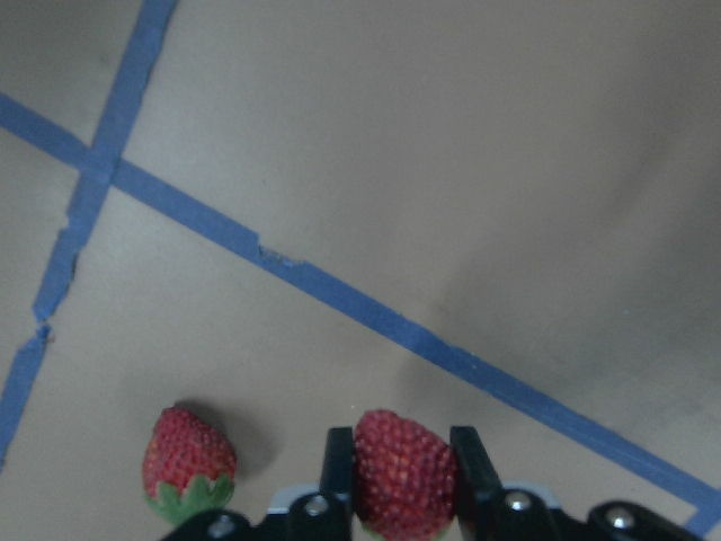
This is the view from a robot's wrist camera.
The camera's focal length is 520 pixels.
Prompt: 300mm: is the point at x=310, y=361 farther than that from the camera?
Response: nope

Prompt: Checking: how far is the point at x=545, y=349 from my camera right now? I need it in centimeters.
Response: 17.3cm

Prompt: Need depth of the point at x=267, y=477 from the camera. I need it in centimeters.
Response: 19.9cm

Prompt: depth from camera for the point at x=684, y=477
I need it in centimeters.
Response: 18.4cm

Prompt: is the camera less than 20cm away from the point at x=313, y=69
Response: yep

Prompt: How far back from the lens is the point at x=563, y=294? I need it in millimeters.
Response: 166mm

